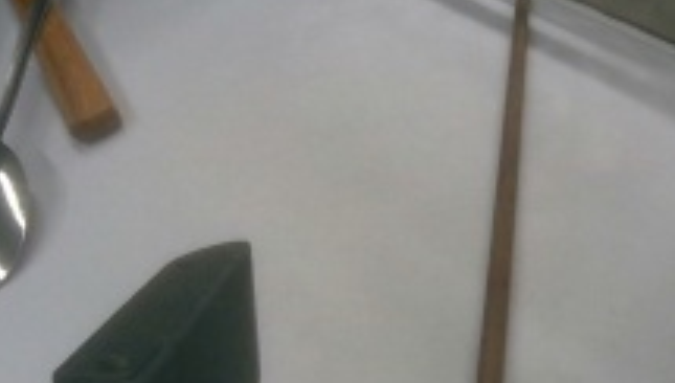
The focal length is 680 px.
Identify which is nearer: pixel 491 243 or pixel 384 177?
pixel 491 243

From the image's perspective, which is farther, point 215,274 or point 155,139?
point 155,139

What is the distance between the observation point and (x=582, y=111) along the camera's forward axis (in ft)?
0.659

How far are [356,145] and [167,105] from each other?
71mm

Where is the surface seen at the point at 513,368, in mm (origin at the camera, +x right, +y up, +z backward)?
(42, -42, -158)

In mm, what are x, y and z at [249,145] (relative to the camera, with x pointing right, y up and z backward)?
(-27, 14, -223)

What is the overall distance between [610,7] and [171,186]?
0.495ft

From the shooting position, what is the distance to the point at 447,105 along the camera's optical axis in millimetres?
215

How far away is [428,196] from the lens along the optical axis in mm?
195

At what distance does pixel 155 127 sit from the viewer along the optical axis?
23.8 centimetres

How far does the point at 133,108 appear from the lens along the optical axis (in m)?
0.246

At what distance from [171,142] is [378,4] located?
8.9cm

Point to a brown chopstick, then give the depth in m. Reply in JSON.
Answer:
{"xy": [494, 315], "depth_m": 0.166}

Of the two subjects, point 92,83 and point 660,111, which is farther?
point 92,83

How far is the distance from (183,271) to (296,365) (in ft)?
0.289

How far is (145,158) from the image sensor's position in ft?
0.753

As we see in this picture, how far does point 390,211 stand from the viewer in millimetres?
194

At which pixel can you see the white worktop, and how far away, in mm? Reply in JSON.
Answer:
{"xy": [359, 174], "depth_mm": 205}

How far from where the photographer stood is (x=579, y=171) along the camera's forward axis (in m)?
0.188
